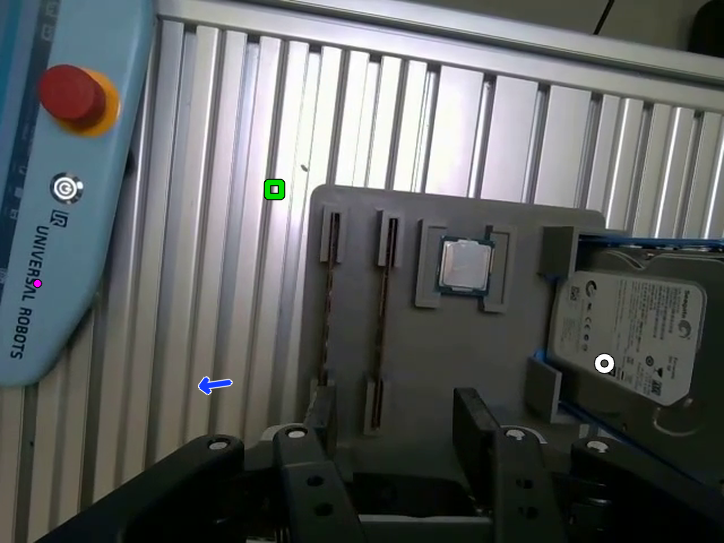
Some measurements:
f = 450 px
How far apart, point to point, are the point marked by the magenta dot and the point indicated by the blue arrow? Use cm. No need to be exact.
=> 12
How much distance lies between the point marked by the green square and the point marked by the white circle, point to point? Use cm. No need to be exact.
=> 23
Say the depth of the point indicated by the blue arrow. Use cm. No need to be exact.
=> 30
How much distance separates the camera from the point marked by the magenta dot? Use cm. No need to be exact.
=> 26
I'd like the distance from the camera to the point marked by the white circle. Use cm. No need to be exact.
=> 25
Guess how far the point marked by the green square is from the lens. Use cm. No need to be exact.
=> 30
